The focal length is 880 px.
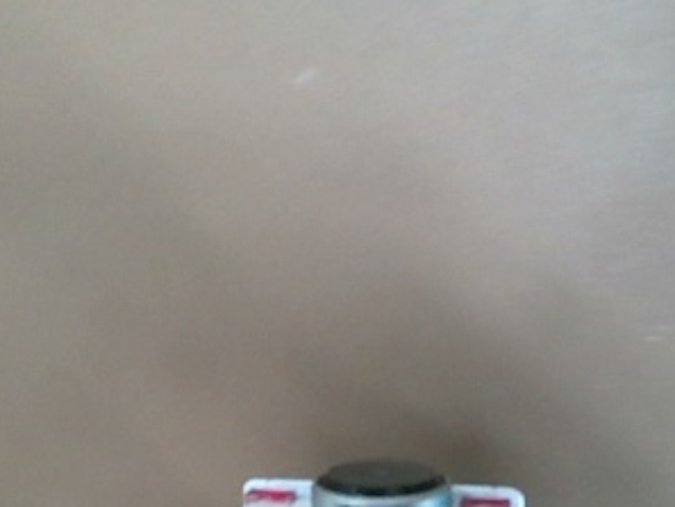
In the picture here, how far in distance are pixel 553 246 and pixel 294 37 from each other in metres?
0.09

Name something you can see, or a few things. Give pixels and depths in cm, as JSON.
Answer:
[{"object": "round silver disc", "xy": [382, 503], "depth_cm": 13.1}]

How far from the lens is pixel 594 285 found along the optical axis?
242mm

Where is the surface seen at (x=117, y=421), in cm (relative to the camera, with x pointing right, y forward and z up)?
(-6.5, 26.8, -5.0)

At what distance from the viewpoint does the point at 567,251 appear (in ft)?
0.80

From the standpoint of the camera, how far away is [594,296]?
24.2 centimetres

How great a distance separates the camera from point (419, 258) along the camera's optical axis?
24.9 cm

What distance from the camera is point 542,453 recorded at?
249mm

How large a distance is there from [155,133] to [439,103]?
0.261ft

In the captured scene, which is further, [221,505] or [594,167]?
[221,505]

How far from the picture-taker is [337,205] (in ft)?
0.82

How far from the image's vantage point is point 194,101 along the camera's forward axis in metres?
0.25

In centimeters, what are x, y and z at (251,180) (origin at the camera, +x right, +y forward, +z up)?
(-2.3, 25.3, 2.0)

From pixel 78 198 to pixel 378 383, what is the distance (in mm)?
100

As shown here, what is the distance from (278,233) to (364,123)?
3.9 cm

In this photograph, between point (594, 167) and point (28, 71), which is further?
point (28, 71)

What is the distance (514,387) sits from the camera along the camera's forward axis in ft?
0.81
